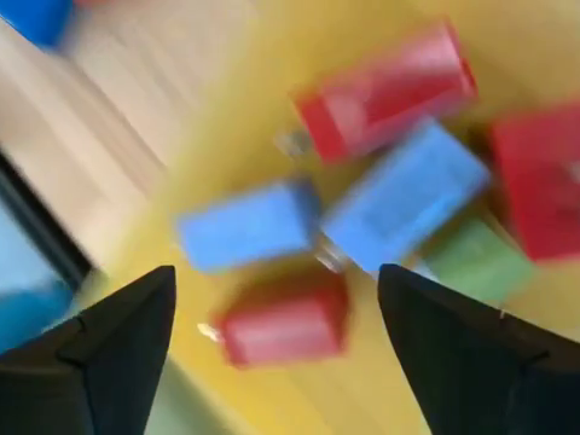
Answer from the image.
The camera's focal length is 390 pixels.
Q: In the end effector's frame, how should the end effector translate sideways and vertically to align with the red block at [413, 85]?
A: Right 4.6 centimetres, up 5.1 centimetres
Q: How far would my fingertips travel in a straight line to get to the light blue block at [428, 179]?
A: 6.7 centimetres
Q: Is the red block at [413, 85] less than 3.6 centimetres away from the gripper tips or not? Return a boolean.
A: False
